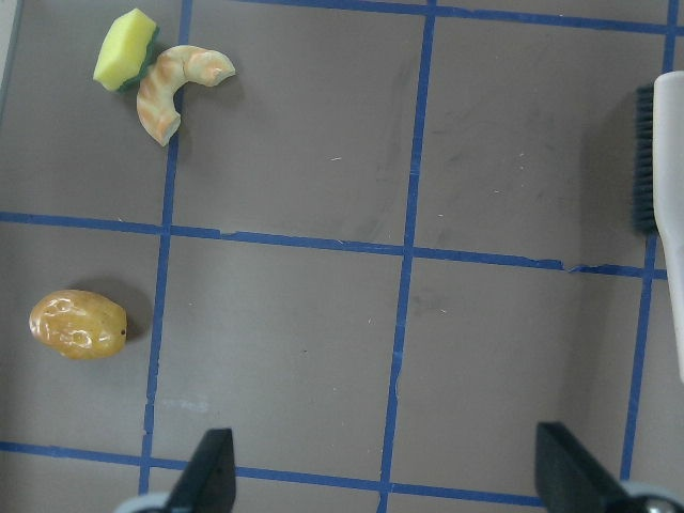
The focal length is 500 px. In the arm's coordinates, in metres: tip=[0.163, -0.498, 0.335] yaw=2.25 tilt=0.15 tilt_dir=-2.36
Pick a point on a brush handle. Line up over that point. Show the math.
Brush handle: at (668, 91)
Spot straight below the gripper: (365, 329)
Offset right in the picture ≈ 0.268 m
Offset up in the picture ≈ 0.208 m
Picture right, in the arm's axes = (cos(yaw), sin(yaw)) = (cos(2.25), sin(2.25)) = (-0.628, 0.778)
Picture up, in the arm's axes = (-sin(yaw), cos(yaw)) = (-0.778, -0.628)
Move = offset right × picture right + offset up × picture up = 0.268 × (-0.628, 0.778) + 0.208 × (-0.778, -0.628) = (-0.330, 0.078) m
Target = tip + move = (0.163, -0.498) + (-0.330, 0.078) = (-0.167, -0.420) m
Length of the move = √((-0.330)² + 0.078²) = 0.339 m
Lined up before moving (within 0.02 m)? 0.339 ≥ 0.02, so no
